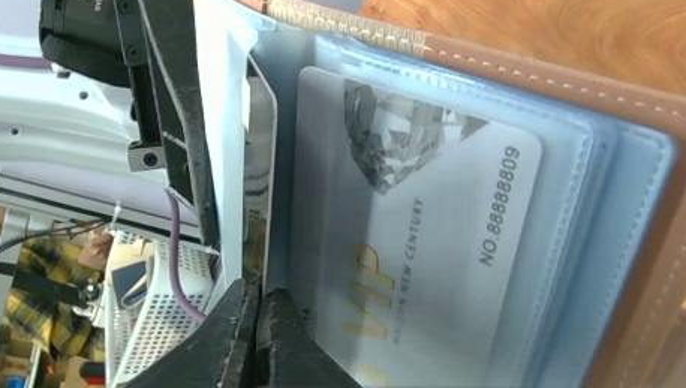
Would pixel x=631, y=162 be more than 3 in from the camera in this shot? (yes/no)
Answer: Yes
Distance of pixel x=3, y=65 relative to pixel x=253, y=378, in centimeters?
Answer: 38.7 cm
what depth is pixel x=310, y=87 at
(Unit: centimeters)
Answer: 13.7 cm
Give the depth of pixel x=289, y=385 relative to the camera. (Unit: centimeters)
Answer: 8.6 cm
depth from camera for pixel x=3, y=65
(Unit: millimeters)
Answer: 403 mm
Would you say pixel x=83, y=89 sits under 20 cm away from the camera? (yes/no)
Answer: No
